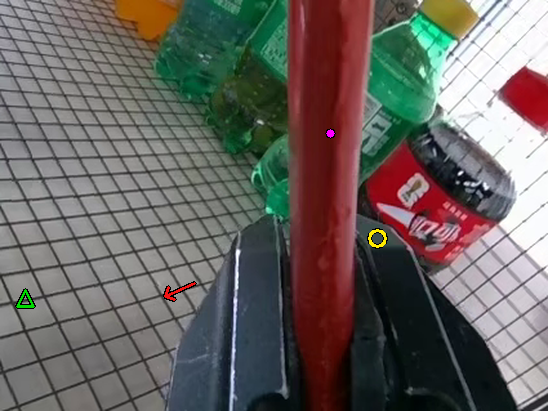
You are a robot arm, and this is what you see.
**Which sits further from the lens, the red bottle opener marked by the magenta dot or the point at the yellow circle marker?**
The point at the yellow circle marker

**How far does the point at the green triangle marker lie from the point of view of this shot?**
About 7.5 in

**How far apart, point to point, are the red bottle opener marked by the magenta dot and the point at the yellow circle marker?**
About 1.1 in

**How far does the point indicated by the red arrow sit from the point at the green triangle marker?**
About 2.5 in

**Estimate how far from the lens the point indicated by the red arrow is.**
About 9.2 in

